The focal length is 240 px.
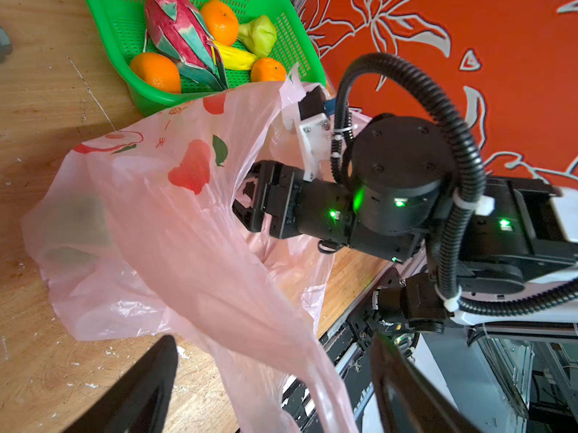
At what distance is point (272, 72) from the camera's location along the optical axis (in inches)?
18.27

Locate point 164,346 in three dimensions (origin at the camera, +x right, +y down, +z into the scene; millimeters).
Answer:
(-44, 43, 84)

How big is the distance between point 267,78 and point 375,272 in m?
0.440

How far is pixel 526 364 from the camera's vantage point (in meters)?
0.854

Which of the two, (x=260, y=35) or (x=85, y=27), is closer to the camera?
(x=85, y=27)

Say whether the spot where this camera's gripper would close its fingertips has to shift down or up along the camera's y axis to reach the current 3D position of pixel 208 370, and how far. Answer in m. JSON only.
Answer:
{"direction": "down", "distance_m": 0.135}

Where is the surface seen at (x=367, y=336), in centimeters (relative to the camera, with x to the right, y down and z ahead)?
(14.6, 21.2, 47.9)

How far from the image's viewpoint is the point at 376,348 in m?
0.094

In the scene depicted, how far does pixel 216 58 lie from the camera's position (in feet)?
1.276

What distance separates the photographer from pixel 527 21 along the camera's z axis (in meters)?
0.474

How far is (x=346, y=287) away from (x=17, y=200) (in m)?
0.497

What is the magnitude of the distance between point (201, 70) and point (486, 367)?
0.962 meters

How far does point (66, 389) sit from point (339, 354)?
14.76 inches

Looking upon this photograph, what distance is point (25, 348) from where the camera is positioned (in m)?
0.218

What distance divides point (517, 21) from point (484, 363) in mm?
758

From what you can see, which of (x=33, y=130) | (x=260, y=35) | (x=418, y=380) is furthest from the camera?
(x=260, y=35)

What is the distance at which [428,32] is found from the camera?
1.869 feet

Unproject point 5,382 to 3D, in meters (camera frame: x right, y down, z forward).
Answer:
(-0.259, 0.142, 0.205)

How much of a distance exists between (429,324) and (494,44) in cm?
53.0

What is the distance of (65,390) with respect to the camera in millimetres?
227

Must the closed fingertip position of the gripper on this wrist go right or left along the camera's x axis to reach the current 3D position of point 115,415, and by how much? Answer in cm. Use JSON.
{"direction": "left", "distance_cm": 3.6}

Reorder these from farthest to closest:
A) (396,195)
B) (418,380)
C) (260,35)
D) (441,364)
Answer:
(441,364) > (260,35) > (396,195) > (418,380)

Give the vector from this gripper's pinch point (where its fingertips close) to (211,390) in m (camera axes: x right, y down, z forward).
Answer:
(-0.091, 0.156, 0.206)

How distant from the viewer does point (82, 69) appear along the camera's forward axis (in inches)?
12.33

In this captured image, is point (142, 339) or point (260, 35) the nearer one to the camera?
point (142, 339)

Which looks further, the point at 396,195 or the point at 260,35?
the point at 260,35

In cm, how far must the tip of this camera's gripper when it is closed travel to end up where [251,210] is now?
13.2
